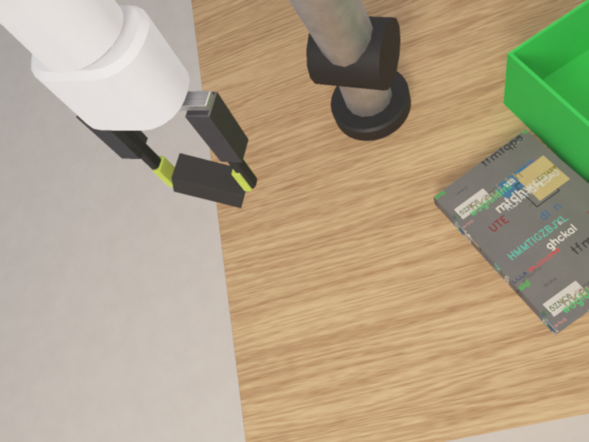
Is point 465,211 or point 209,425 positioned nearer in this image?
point 465,211

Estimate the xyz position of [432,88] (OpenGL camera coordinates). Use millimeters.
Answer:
(230, 221, -850)

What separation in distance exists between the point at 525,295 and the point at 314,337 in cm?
29.6

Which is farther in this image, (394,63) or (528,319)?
(394,63)

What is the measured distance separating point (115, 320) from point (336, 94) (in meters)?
1.175

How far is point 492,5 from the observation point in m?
0.873

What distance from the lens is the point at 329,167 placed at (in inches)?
33.71

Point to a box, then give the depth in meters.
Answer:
(207, 180), 0.461 meters

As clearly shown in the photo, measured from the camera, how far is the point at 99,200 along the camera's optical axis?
1.890 meters

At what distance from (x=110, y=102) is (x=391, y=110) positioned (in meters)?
0.572

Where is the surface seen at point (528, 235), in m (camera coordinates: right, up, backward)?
(0.316, -0.019, -0.688)

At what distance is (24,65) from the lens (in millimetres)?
2340

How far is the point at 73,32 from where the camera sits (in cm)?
28.2

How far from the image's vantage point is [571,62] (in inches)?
30.92

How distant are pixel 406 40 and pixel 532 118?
0.276 metres

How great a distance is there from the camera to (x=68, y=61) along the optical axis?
0.296 meters

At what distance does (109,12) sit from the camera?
0.971 ft

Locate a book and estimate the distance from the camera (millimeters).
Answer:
[528,225], 693 millimeters

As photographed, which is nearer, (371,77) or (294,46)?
(371,77)
